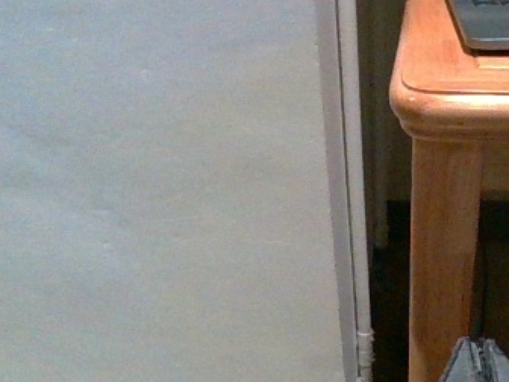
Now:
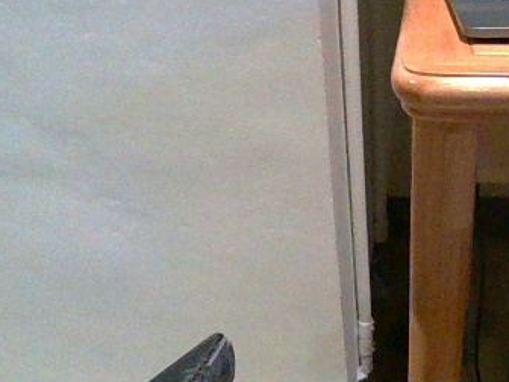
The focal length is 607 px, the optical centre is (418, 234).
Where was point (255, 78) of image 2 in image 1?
[249, 85]
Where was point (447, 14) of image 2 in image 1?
[449, 22]
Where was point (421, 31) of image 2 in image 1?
[422, 40]
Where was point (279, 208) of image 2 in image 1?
[275, 218]
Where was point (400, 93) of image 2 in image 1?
[399, 111]
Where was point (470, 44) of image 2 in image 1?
[474, 57]
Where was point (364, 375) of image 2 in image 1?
out of view
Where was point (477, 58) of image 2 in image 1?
[482, 72]
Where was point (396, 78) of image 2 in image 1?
[395, 94]
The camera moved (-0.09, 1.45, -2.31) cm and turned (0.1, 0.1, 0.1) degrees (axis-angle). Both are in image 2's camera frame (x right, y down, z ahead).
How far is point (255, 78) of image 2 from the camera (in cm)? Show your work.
In image 1: (249, 85)
Lens distortion: small
Without the rotation = (249, 85) rotated by (-0.1, -0.1, -0.1) degrees = (248, 86)
Disparity in y = 86 - 78 = 8 px, too small to triangulate
Depth: about 61.7 cm
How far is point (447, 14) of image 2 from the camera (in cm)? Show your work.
In image 1: (449, 22)
Lens distortion: small
Without the rotation = (449, 22) rotated by (-0.1, -0.1, -0.1) degrees = (448, 23)
Disparity in y = 23 - 14 = 9 px, too small to triangulate
Depth: about 42.7 cm
